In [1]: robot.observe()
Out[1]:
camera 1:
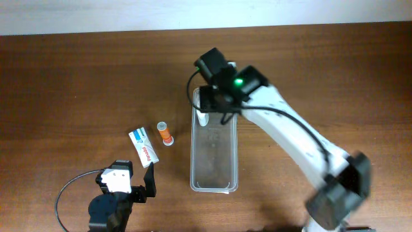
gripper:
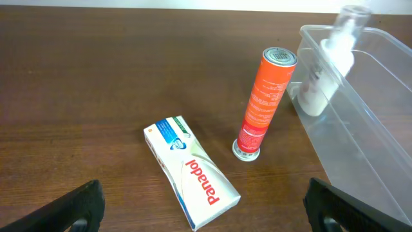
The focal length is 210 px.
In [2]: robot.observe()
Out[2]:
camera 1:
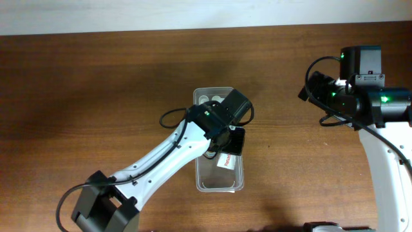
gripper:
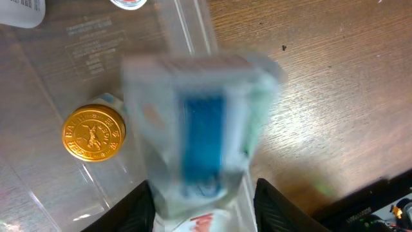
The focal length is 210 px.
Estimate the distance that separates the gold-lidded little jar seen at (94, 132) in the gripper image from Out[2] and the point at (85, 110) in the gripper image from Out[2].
1.6 centimeters
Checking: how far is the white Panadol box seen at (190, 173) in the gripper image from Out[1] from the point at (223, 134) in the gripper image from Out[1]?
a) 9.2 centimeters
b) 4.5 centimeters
a)
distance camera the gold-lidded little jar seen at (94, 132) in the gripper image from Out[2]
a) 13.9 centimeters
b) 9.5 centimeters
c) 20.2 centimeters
a)
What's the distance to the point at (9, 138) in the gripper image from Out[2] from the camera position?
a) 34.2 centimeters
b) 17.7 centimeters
b)
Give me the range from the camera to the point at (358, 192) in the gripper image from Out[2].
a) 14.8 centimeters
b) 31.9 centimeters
b)
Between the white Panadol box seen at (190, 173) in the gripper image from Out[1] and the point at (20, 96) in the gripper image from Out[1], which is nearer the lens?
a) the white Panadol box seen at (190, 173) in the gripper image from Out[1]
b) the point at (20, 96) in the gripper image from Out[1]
a)
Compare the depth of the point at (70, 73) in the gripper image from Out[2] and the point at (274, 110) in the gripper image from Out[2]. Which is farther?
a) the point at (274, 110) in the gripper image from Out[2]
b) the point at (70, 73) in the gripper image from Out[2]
a)
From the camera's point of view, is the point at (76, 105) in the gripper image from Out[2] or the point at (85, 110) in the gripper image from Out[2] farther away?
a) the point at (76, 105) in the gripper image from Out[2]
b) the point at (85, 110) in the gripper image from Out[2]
a)
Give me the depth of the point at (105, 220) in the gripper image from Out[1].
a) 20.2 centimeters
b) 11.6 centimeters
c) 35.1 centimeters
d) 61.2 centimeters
a)
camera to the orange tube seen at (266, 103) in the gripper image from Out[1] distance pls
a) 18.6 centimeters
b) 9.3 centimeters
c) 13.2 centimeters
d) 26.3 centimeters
a)
